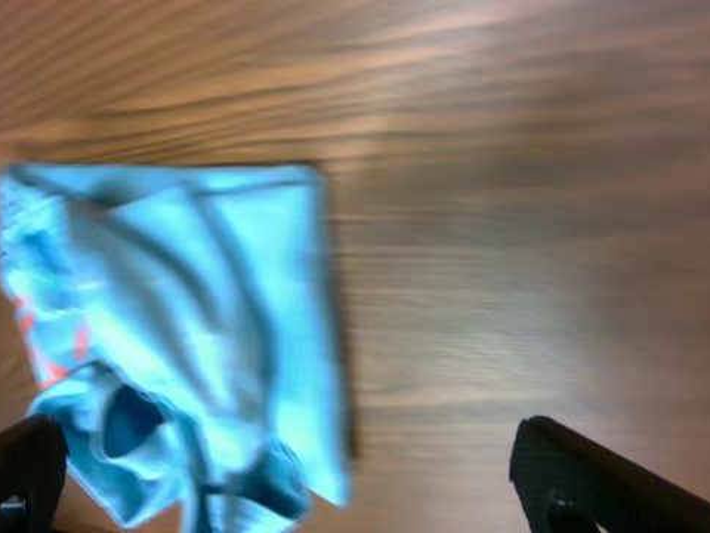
**Question:** Where does the blue cloth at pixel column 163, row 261 sit, left or right, with respect to the gripper?
**Answer:** left

**Question:** How far should I advance the hand so its fingertips are level with the blue cloth (centimetres)? Leave out the unit.
**Answer:** 13.7

